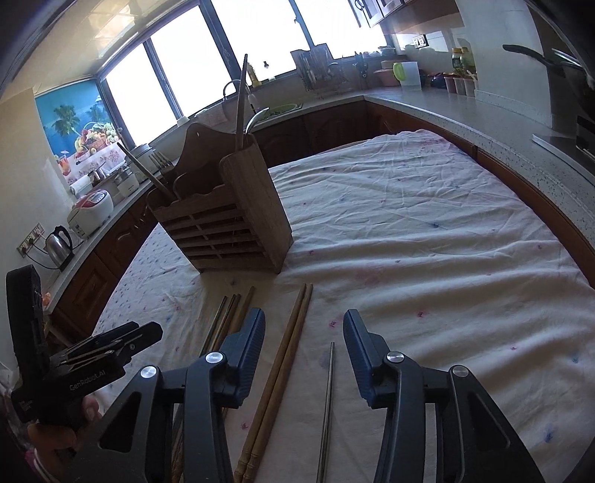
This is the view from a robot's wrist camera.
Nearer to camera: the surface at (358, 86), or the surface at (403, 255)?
surface at (403, 255)
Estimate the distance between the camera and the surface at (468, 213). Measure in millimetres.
219
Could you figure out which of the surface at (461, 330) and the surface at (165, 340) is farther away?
surface at (165, 340)
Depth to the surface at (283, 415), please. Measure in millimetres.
139
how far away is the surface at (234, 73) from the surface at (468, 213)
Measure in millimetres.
2002
